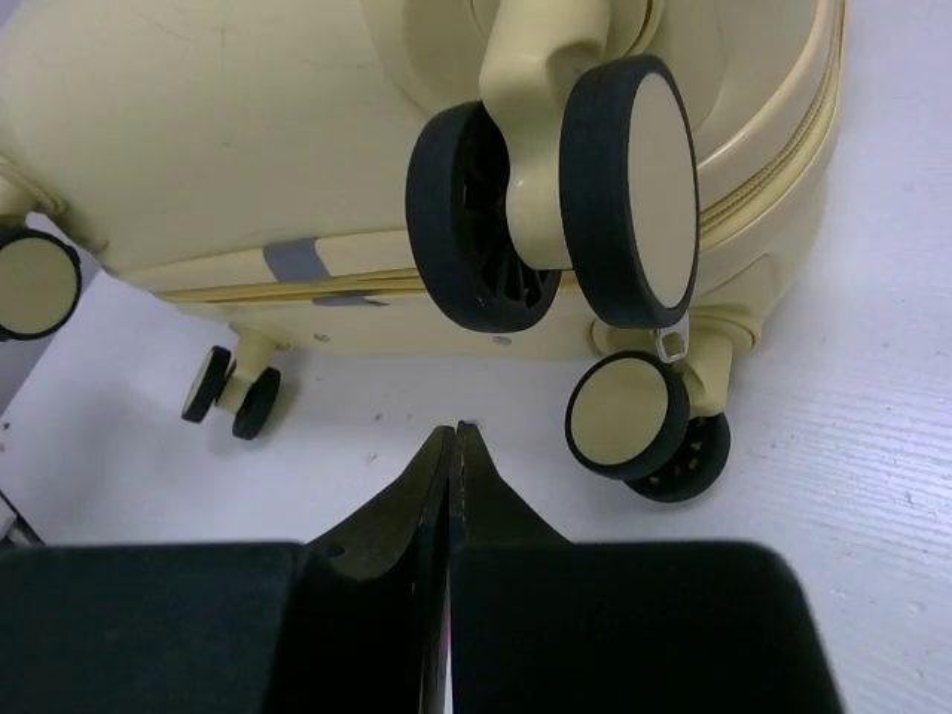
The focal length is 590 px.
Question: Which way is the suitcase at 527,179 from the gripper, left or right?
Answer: Right

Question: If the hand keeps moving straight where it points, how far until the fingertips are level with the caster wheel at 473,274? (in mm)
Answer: Approximately 11 millimetres

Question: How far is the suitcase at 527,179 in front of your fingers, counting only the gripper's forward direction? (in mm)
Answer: Approximately 25 millimetres

